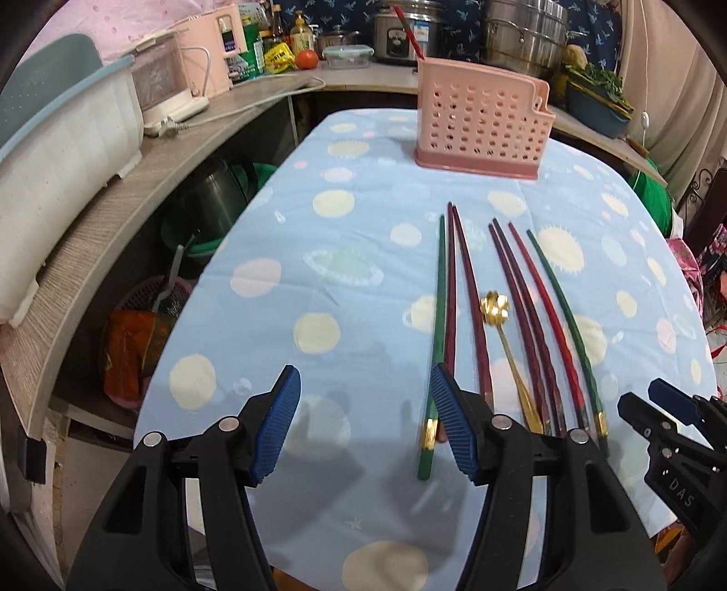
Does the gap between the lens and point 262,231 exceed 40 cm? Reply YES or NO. NO.
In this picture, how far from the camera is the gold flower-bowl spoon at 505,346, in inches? About 7.7 in.
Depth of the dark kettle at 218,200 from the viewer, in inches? About 20.1 in.
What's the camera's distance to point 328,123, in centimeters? About 44.9 cm.
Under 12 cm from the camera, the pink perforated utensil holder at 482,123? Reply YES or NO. NO.
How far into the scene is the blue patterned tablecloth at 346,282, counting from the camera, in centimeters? About 23.3 cm.
